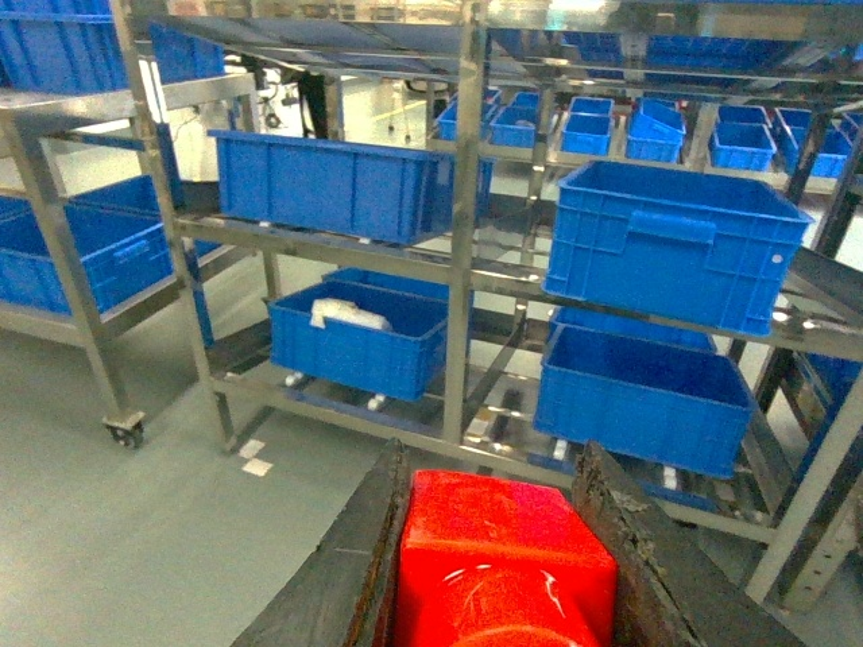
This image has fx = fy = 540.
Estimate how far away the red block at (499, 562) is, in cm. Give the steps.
True span ≈ 3.0 cm
Opposite edges: (400, 557), (615, 568)
Apparent span = √((615 - 400)² + (568 - 557)²) = 215 px
Depth = focal length · true span / apparent span = 540 · 3.0 / 215 = 7.5 cm
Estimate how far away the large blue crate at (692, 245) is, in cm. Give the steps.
True span ≈ 30.9 cm
Opposite edges: (557, 219), (788, 264)
Apparent span = √((788 - 557)² + (264 - 219)²) = 235 px
Depth = focal length · true span / apparent span = 540 · 30.9 / 235 = 71.0 cm
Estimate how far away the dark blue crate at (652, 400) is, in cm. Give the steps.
True span ≈ 41.1 cm
Opposite edges: (543, 374), (747, 423)
Apparent span = √((747 - 543)² + (423 - 374)²) = 210 px
Depth = focal length · true span / apparent span = 540 · 41.1 / 210 = 105.7 cm
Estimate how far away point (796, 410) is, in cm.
140.6
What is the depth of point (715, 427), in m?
1.089
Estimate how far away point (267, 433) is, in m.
1.577
